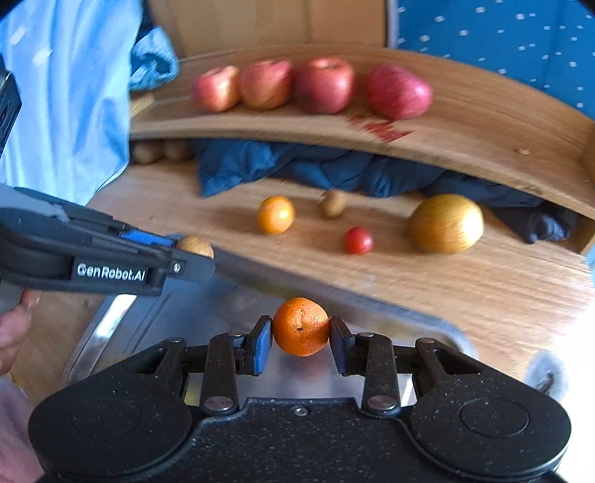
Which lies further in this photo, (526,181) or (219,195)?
(219,195)

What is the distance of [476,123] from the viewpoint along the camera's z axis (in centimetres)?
24.7

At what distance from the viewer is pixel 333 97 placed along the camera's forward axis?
0.785 feet

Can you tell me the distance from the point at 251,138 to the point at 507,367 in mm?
320

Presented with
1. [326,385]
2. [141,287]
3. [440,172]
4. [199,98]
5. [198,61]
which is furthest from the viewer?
[198,61]

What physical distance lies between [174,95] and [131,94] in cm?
7.5

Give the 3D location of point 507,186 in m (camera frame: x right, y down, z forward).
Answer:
(0.208, -0.070, 0.218)

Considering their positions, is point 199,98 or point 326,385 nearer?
point 326,385

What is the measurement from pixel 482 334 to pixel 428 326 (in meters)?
0.06

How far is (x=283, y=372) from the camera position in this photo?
182 mm

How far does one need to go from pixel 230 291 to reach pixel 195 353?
0.14 meters

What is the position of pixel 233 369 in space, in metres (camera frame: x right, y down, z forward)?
(-0.019, 0.032, 0.071)

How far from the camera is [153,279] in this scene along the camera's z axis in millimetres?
109

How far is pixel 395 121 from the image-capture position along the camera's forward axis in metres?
0.25

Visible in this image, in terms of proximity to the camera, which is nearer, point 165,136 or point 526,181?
point 526,181

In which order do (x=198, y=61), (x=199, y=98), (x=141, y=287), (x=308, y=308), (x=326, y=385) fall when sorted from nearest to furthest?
(x=141, y=287) < (x=308, y=308) < (x=326, y=385) < (x=199, y=98) < (x=198, y=61)

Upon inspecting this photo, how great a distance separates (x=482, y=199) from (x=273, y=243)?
222 mm

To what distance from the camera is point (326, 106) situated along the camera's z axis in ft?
0.81

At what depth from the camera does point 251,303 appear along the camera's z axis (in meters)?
0.22

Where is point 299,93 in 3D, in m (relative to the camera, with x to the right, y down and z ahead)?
(-0.001, -0.167, 0.252)

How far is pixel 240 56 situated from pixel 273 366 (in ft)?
1.18

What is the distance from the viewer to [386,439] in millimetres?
45

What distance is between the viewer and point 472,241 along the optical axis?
0.20 metres
